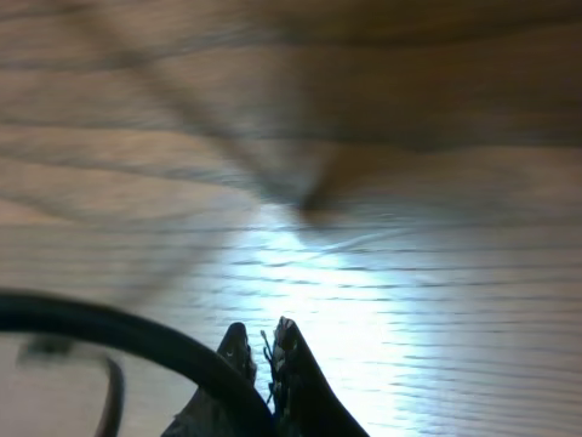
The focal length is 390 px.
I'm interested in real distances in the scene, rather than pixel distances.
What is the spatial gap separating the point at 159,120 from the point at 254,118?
31mm

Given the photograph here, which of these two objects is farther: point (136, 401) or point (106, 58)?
point (136, 401)

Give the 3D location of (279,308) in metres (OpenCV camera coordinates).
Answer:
(-0.004, 0.031, 0.134)

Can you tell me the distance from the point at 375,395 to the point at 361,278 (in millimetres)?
45

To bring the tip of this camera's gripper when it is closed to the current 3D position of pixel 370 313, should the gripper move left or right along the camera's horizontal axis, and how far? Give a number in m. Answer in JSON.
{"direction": "right", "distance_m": 0.033}

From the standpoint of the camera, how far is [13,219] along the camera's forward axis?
14.5 cm

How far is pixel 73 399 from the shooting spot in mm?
173

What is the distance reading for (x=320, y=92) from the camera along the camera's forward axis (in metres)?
0.108

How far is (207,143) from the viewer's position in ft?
0.389

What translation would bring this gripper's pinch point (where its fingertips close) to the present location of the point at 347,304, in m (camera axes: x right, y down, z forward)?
(0.026, -0.007, 0.033)

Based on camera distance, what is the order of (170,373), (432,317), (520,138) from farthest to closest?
(170,373), (432,317), (520,138)

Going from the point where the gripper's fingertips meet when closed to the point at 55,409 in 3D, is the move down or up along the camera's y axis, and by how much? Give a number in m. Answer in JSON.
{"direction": "down", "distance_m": 0.058}

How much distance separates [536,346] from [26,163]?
7.00 inches

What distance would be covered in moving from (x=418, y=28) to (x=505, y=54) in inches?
0.82

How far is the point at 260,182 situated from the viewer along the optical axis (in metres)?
0.120

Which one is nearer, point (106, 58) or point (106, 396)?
point (106, 58)

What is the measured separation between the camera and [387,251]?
0.119 metres

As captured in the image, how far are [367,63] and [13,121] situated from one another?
121mm

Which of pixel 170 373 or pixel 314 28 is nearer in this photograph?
pixel 314 28

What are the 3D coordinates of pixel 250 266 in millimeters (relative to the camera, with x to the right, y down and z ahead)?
(-14, 16, 130)

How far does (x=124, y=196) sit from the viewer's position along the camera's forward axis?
5.16 inches

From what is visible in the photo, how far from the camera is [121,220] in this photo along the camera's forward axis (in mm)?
135

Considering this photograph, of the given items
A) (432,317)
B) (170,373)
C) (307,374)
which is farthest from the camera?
(170,373)

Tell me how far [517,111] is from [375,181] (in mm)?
37

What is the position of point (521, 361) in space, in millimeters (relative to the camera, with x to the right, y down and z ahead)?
(68, 42, 122)

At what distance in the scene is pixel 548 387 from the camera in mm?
124

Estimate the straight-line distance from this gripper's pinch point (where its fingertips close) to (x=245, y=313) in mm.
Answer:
43
